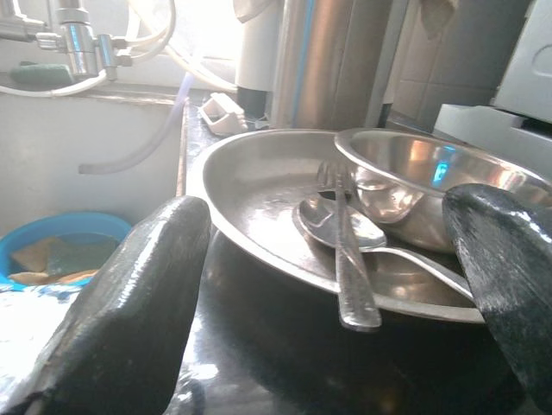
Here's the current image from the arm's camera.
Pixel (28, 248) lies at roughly 45 cm from the camera.
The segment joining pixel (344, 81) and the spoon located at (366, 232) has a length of 18 cm.
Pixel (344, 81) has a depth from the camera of 30 cm.
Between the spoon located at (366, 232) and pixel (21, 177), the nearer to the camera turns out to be the spoon located at (366, 232).
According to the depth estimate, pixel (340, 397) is 11 cm from the camera.
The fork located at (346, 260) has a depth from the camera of 12 cm.
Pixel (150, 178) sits 49 cm from the camera.
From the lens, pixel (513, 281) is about 7 cm away.
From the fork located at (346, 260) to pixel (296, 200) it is 10 cm.
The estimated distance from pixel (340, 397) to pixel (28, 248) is 48 cm.
